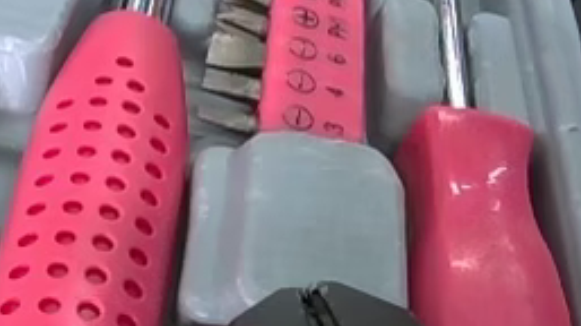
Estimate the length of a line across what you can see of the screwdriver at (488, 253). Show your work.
Actual span ≈ 1.9 cm
Opposite edges: (411, 269), (544, 242)
Span in pixels = √((544 - 411)² + (269 - 242)²) = 136 px
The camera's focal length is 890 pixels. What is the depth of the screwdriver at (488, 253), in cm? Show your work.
Depth = focal length · actual span / span in pixels = 890 · 1.9 / 136 = 12.4 cm
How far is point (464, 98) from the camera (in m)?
0.144
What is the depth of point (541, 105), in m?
0.144
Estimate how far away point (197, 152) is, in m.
0.131
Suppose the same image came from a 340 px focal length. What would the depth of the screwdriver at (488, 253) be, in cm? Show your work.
Depth = focal length · actual span / span in pixels = 340 · 1.9 / 136 = 4.8 cm
